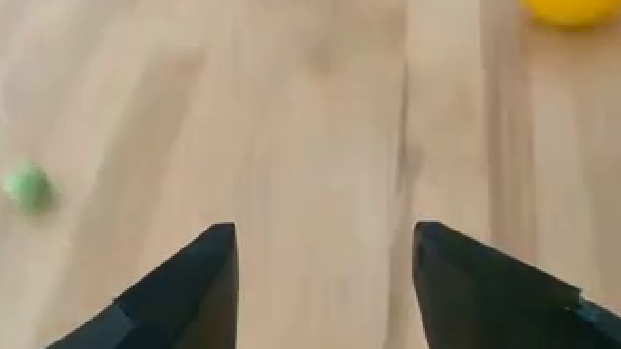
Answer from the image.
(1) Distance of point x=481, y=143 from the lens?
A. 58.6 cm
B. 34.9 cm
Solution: B
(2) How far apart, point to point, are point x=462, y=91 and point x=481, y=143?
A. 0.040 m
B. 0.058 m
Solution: A
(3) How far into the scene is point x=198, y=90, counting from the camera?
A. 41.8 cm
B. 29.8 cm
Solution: A
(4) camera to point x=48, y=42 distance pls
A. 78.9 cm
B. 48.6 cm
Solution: B
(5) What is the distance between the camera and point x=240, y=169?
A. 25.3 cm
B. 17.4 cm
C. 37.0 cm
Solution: C
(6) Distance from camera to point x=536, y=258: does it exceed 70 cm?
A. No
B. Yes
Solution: A
